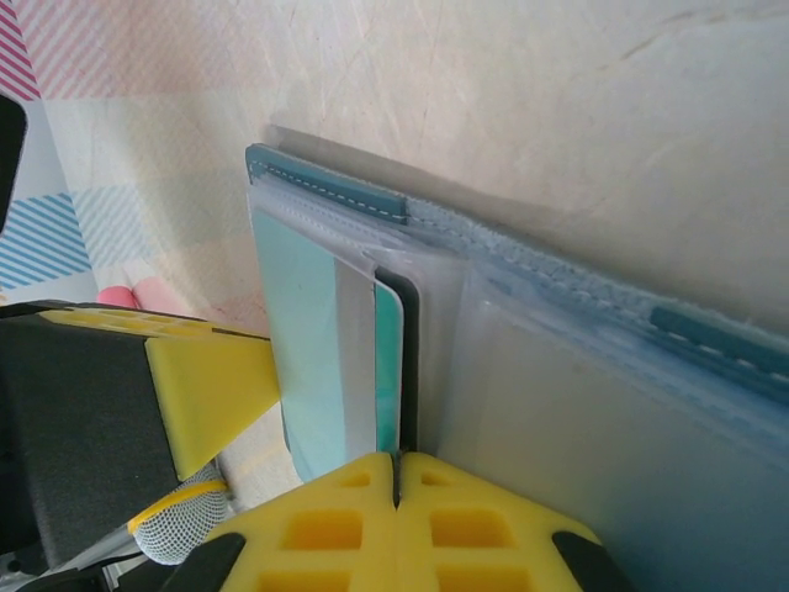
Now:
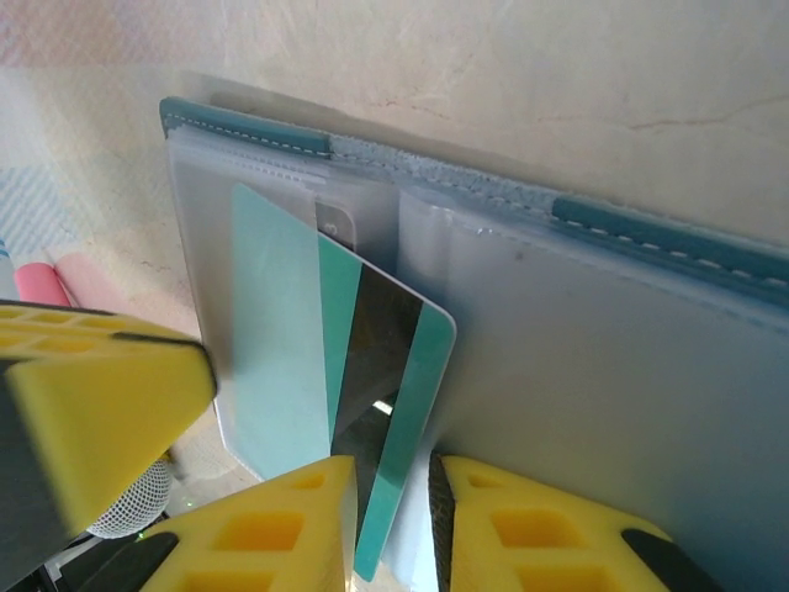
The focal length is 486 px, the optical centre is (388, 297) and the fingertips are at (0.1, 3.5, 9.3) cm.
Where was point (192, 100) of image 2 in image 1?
[276, 149]
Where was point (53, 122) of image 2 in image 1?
[138, 146]
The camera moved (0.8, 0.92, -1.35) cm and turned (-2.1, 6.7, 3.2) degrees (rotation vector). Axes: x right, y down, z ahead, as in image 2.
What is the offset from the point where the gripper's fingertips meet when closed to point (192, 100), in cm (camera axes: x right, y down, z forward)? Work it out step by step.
In image 1: (276, 149)
Lens distortion: too large to triangulate
Depth ≈ 11.9 cm
Right of the camera = (x - centre x) · depth / focal length = (192 - 388) · 11.9 / 486 = -4.8 cm
Down from the camera = (y - centre y) · depth / focal length = (100 - 297) · 11.9 / 486 = -4.8 cm
Offset = (right, down, depth) - fingertips = (-4.8, -4.8, 11.9) - (0.1, 3.5, 9.3) = (-4.9, -8.3, 2.6) cm
Between the fingers? no
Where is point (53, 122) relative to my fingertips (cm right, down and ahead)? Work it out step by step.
In image 1: (138, 146)
Lens distortion: small
Without the rotation = (138, 146) rotated by (2.1, -6.7, -3.2) degrees = (48, 131)
Parallax in y = 131 - 122 = 9 px, too small to triangulate
Depth ≈ 20.5 cm
Right of the camera ≈ -14.3 cm
Down from the camera ≈ -7.5 cm
Offset = (right, down, depth) - fingertips = (-14.3, -7.5, 20.5) - (0.1, 3.5, 9.3) = (-14.4, -11.0, 11.2) cm
Between the fingers? no
